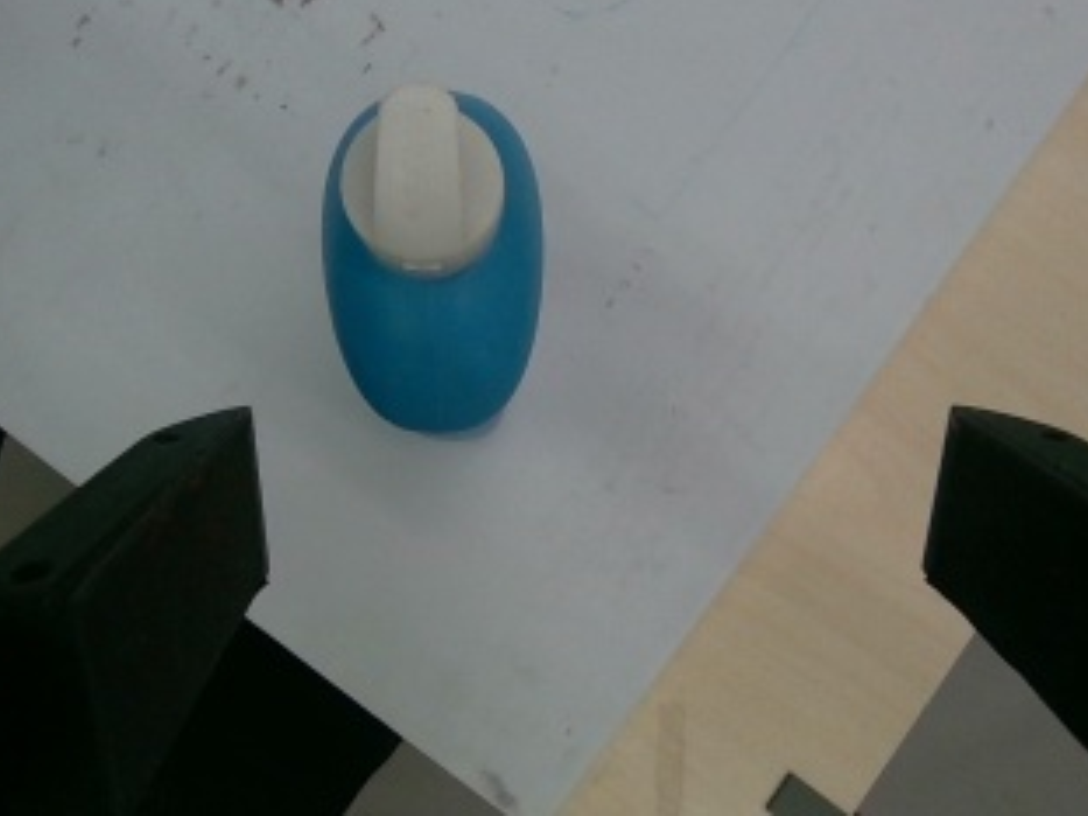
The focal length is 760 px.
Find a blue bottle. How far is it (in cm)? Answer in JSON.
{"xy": [432, 222], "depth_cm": 14.6}
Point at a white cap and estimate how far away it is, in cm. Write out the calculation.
Pixel: (421, 166)
Opposite edges: (369, 122), (478, 250)
Size in pixels = √((478 - 369)² + (250 - 122)²) = 168 px
Actual size ≈ 3.2 cm
Depth = focal length × actual size / size in pixels = 760 × 3.2 / 168 = 14.5 cm
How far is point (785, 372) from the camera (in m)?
0.345
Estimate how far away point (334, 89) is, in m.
0.344
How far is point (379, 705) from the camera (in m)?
0.327
